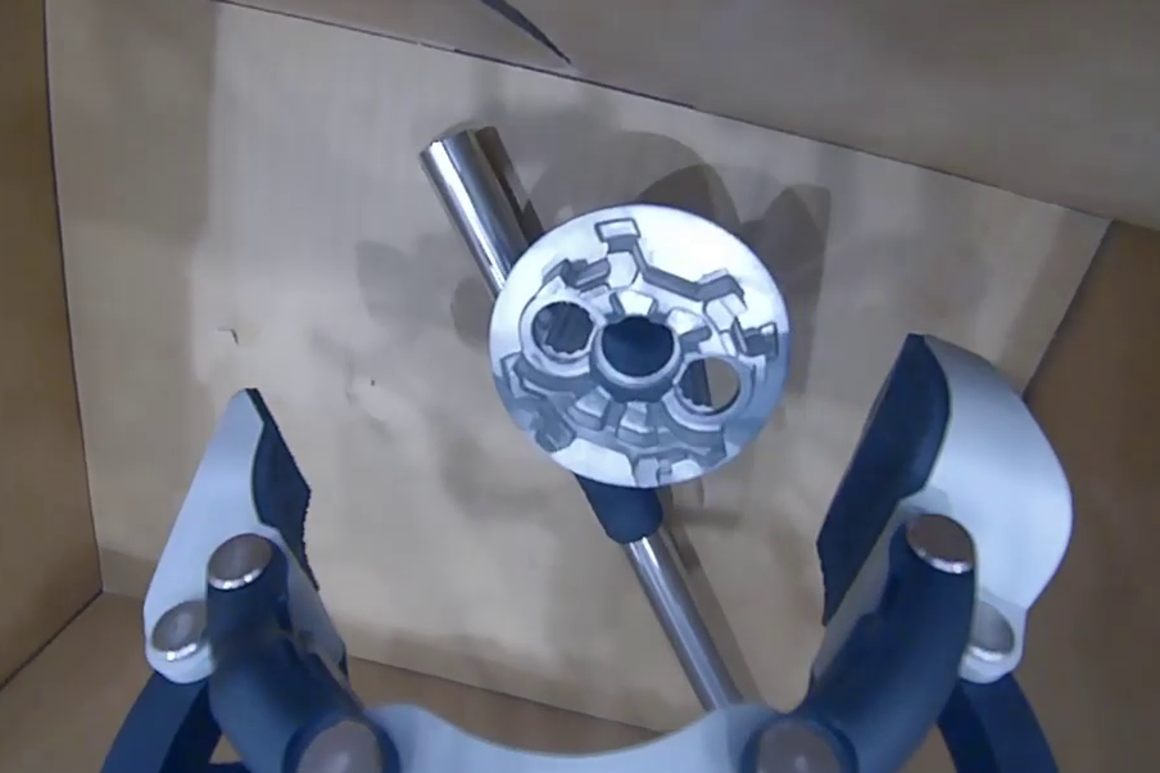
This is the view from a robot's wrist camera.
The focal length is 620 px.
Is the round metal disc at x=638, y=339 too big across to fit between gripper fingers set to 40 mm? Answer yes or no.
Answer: yes
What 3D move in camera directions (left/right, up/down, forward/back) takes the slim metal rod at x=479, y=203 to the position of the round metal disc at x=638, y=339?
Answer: 40 mm to the right, 35 mm down, 33 mm back
